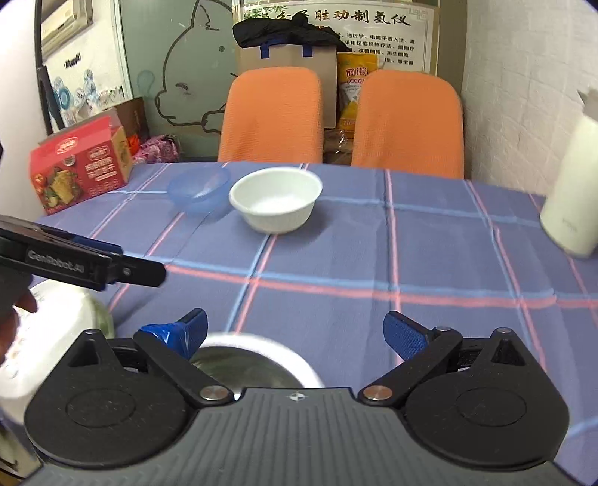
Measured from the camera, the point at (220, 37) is 1.115 m away.
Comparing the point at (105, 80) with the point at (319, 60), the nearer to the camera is the point at (319, 60).
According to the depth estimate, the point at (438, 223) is 0.351 m from the camera.
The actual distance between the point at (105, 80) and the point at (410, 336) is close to 2.208 m.
